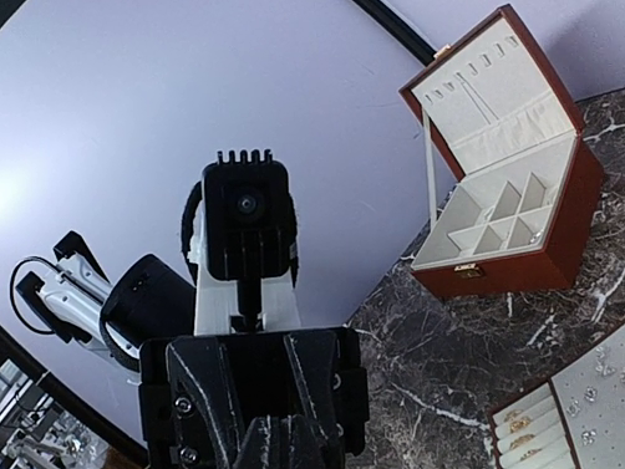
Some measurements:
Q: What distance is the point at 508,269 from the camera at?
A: Estimated at 0.417 meters.
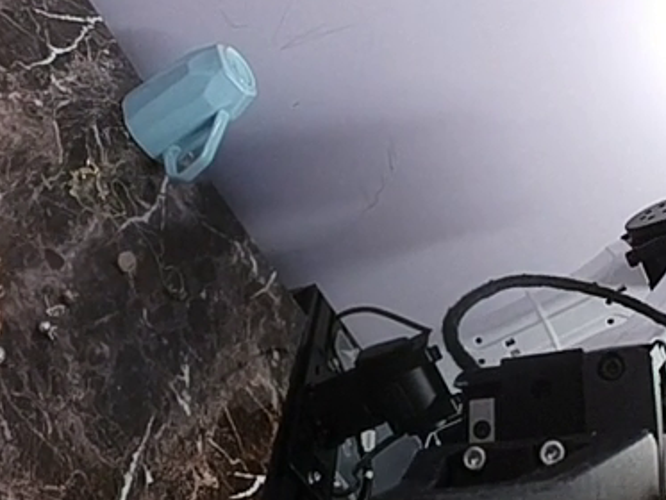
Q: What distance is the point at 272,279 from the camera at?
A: Estimated at 0.676 meters.
